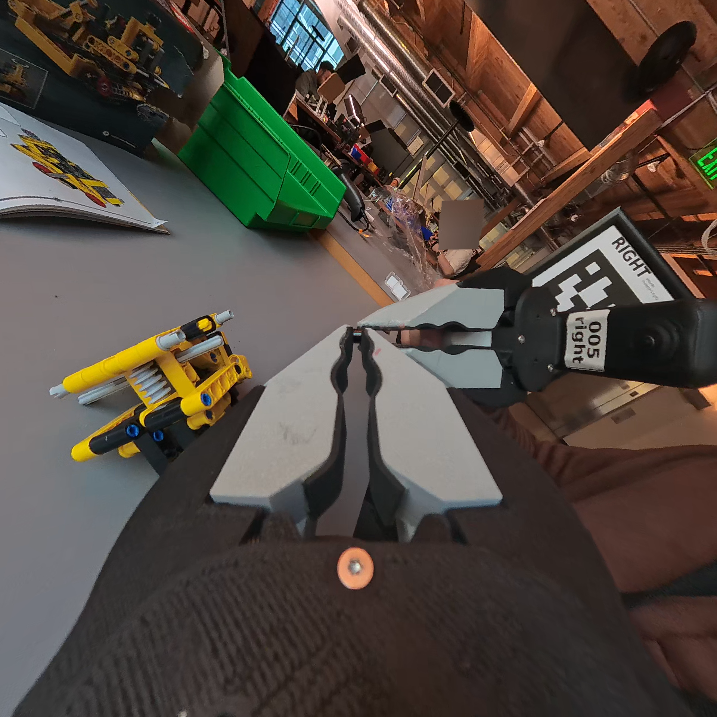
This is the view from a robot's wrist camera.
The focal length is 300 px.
From the viewpoint of this photo, point (192, 34) is 249mm away.
In the real scene, point (273, 117) and point (42, 624) are separated by 633mm, point to point.
Relative to the camera, point (606, 341) sits at a depth of 188mm.
From where the picture was taken, point (273, 117) is about 499mm away.
Point (472, 394) lies at roughly 184mm from the camera.
Relative to the camera, point (678, 253) sits at a depth of 3696mm.
Measured from the camera, point (42, 624) is 92mm away.
Looking through the camera, point (422, 509) is about 66mm away.
